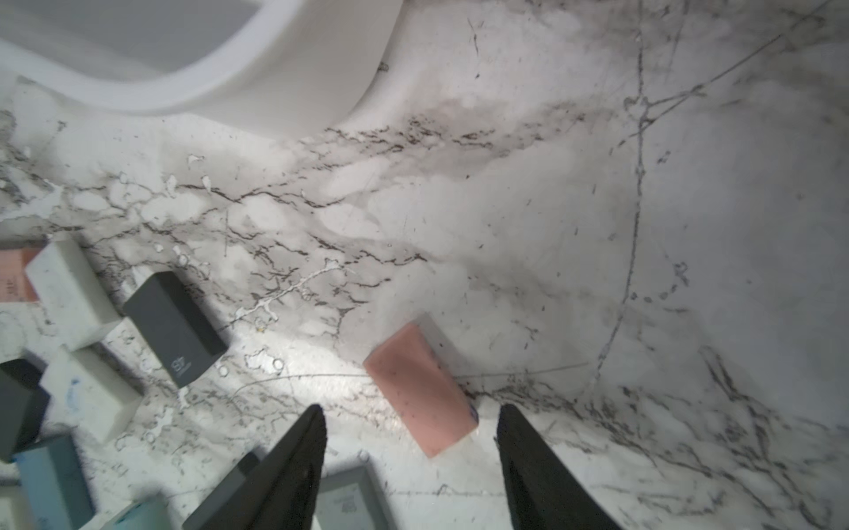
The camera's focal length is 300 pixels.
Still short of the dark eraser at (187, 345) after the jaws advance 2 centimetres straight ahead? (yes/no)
Yes

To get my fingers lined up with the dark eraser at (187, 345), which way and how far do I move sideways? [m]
Left by 0.101 metres

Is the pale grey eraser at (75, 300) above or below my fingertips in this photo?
Above

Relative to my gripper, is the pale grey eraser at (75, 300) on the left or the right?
Left

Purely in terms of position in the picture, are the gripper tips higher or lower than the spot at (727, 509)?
Higher

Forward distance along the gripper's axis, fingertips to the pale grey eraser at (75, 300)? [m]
Roughly 0.052 metres

